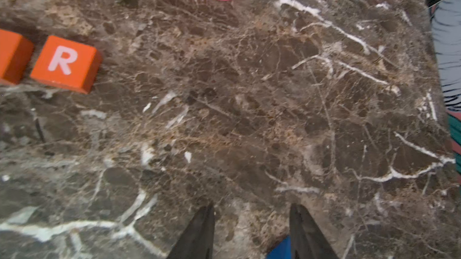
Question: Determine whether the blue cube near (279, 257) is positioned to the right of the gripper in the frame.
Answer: yes

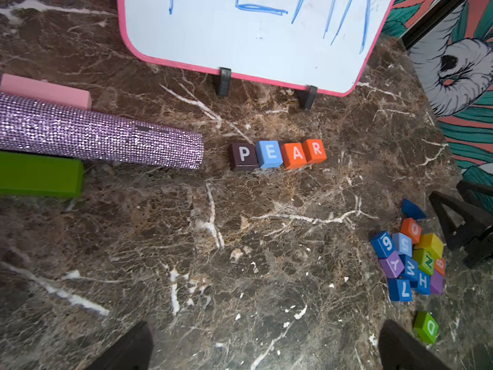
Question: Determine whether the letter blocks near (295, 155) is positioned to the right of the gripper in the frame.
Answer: yes

